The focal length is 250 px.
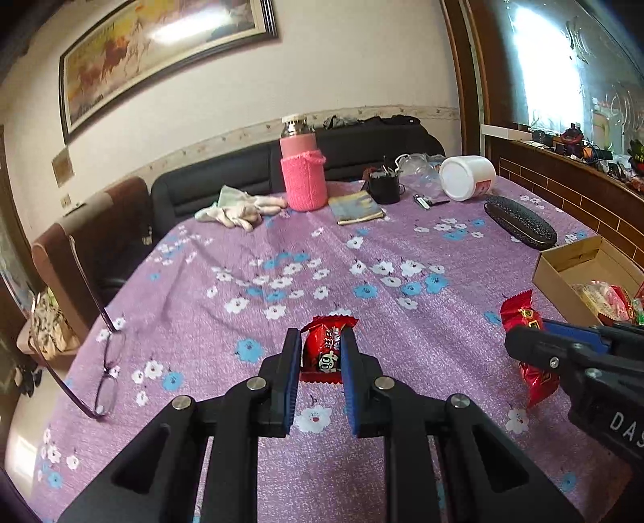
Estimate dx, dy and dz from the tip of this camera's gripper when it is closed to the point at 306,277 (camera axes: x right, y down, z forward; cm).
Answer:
(-1.5, -2.7, 16.0)

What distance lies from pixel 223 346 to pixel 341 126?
147.6 cm

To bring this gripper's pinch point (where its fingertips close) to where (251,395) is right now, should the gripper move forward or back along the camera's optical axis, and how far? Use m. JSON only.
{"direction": "back", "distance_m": 0.058}

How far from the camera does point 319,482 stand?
11.1 centimetres

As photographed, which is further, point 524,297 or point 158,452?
point 524,297

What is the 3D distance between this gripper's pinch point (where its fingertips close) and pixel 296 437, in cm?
8.1

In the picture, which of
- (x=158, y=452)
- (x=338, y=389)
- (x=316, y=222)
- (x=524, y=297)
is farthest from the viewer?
(x=316, y=222)

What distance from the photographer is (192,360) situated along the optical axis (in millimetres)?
203

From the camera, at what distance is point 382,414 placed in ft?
0.223

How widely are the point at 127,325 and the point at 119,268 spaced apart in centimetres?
113.5

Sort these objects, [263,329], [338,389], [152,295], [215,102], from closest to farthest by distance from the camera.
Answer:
[338,389] < [263,329] < [152,295] < [215,102]

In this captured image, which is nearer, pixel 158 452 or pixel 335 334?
pixel 158 452

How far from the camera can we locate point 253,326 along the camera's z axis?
0.232 m

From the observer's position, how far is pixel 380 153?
4.208 feet

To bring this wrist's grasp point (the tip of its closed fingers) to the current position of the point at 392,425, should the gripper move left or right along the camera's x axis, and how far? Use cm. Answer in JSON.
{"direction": "right", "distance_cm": 2.1}

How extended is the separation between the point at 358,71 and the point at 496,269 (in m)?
1.590

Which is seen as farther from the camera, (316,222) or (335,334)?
(316,222)

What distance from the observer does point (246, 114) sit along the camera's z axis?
1282mm

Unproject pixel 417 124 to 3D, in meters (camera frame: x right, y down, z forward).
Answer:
(0.616, -0.933, 1.286)

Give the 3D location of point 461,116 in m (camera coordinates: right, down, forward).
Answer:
(0.911, -0.994, 1.168)

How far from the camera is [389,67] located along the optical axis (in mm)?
1177

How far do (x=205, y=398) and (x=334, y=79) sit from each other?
1.691m

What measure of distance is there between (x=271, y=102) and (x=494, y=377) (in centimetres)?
165.3

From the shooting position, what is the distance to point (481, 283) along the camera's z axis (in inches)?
8.91

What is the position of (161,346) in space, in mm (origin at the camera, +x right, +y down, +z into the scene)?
(-171, 82, 219)

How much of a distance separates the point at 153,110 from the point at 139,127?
160mm

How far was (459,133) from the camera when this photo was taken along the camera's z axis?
1.412 m
